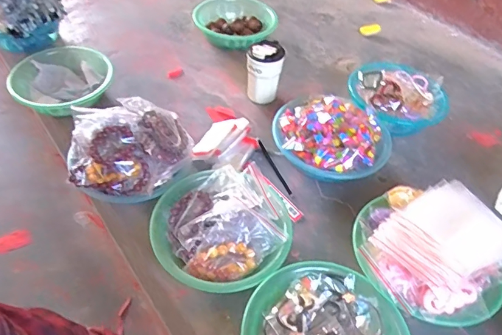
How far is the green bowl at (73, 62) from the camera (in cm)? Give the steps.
Edge pixels: (6, 79), (113, 79)
Actual span ≈ 26.5 cm
Apparent span = 113 - 6 = 107 px
Focal length ≈ 410 px
Depth = focal length * actual span / apparent span = 410 * 26.5 / 107 = 101.5 cm
